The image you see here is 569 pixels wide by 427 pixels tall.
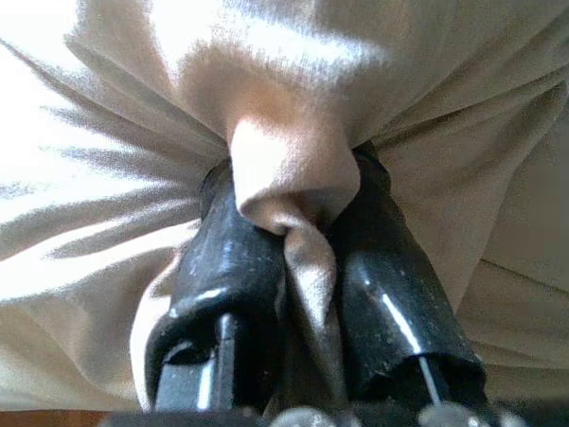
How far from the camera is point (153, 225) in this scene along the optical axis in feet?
0.292

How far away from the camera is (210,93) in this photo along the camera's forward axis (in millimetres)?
61

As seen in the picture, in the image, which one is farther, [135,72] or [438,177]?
[438,177]

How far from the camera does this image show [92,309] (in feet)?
0.278

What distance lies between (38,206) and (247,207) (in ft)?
0.201

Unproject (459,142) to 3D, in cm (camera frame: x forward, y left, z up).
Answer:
(9.0, -4.2, 1.7)

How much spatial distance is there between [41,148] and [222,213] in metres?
0.057

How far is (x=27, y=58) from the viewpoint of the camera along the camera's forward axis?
8.4 centimetres

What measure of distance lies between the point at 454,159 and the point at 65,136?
0.306 ft

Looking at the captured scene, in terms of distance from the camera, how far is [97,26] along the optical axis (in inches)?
2.54

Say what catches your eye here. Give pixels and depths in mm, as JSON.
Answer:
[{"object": "pillowcase", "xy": [293, 187], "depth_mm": 55}]

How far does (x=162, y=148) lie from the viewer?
0.086 m

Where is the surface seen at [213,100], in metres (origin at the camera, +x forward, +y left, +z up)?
(0.062, 0.012, 0.019)

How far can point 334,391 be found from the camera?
5.5 cm

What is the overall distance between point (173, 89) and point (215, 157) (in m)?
0.023

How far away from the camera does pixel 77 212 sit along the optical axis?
88 mm
